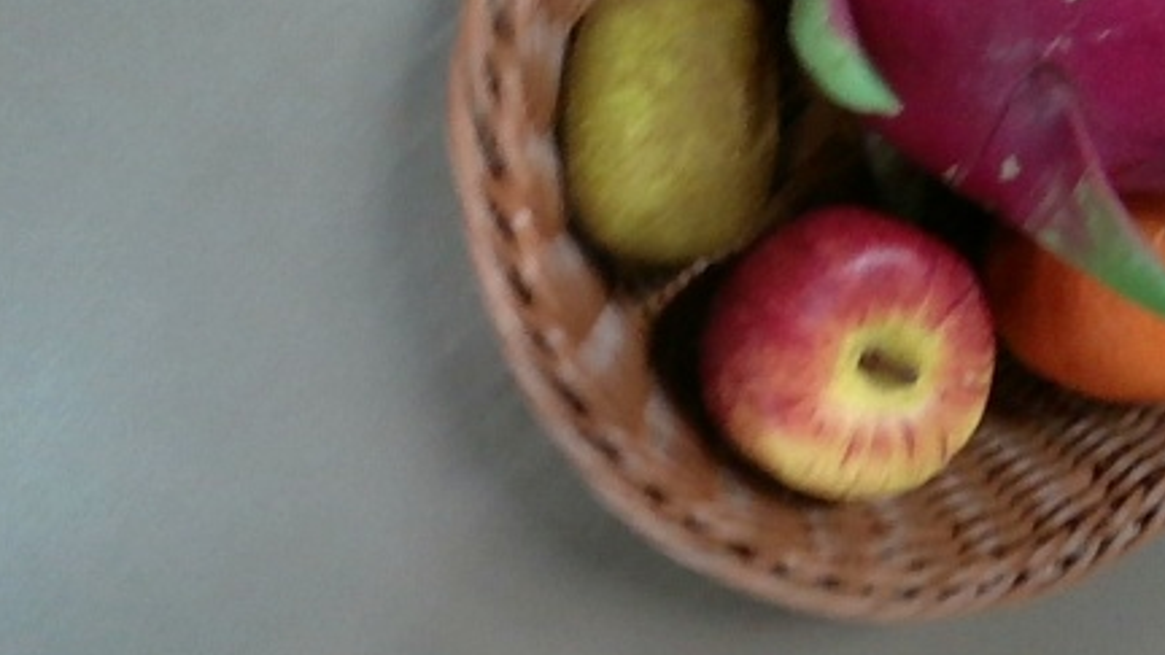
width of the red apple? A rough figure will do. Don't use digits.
Seven centimetres.
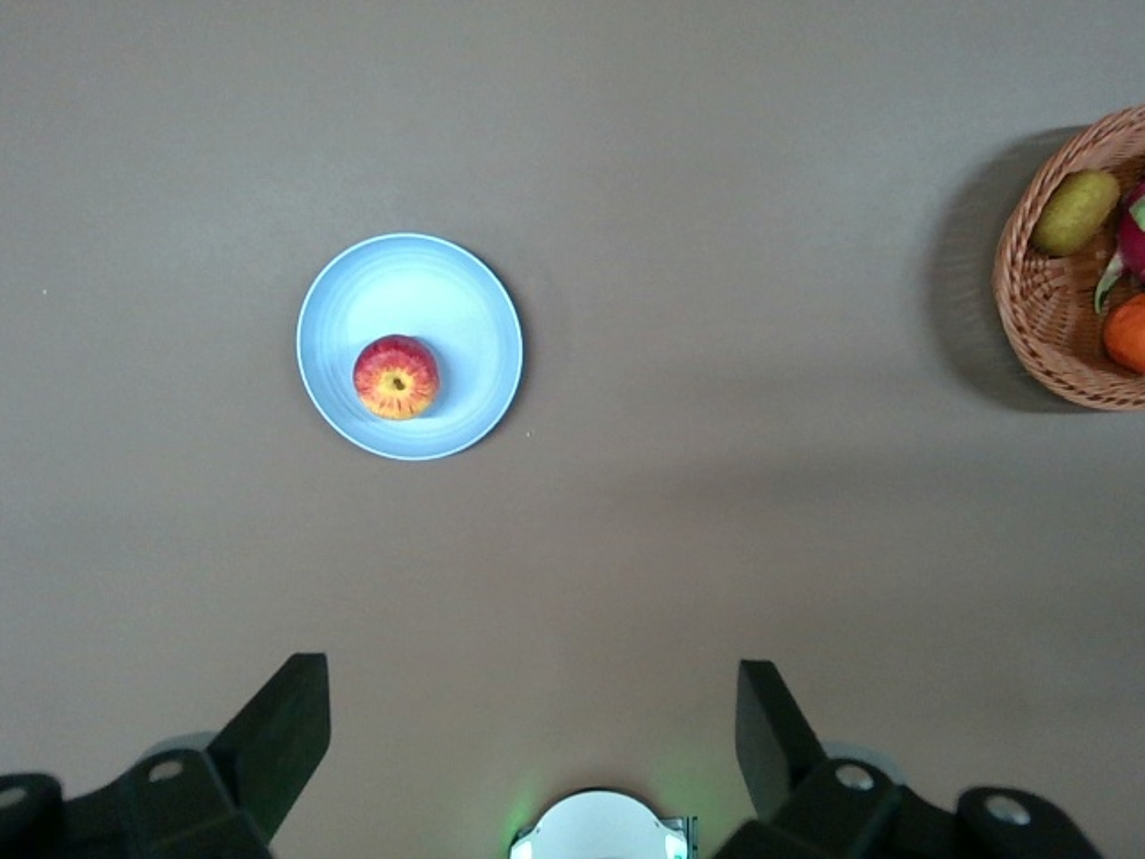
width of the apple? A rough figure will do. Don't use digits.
Seven centimetres.
